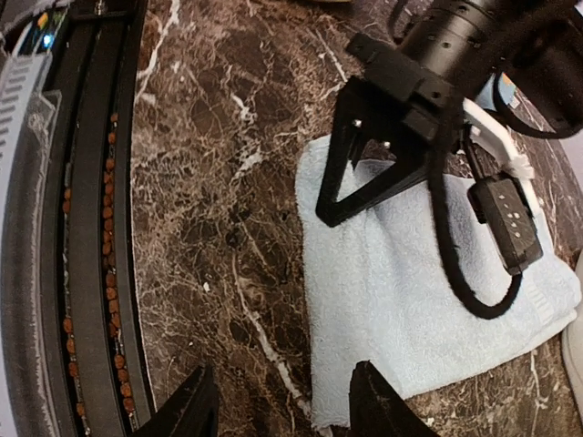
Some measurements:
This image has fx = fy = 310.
> Which is further into the scene, pixel 511,144 or pixel 127,69?
pixel 127,69
> Which is further into the scene, pixel 117,408 or pixel 404,339?
pixel 404,339
> Which is further into the scene, pixel 79,348 or pixel 51,79?
pixel 51,79
> distance from camera to pixel 417,137? Measure in cm. Just the number.
14.2
> What's the length of the vector from pixel 117,408 to pixel 51,79? Measure in cm. Just the number.
24.4
